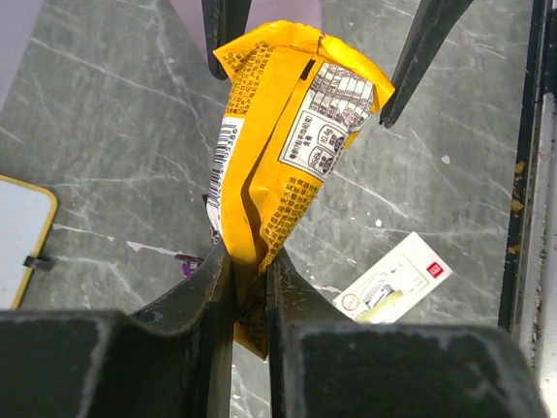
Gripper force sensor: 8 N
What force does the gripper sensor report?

8 N

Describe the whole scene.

A black gripper is holding a crumpled yellow packet with printed labels above a grey, marble-patterned surface. A white card or box with a small red mark lies below it to the right, and part of a white object with a yellow edge shows at the left. A dark and metallic strip runs along the right side.

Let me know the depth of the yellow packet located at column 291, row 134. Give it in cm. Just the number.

11.4

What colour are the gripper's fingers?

Black

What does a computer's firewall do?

It monitors network traffic and blocks connections that its rules don't allow.

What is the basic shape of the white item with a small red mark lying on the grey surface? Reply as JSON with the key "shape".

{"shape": "rectangle"}

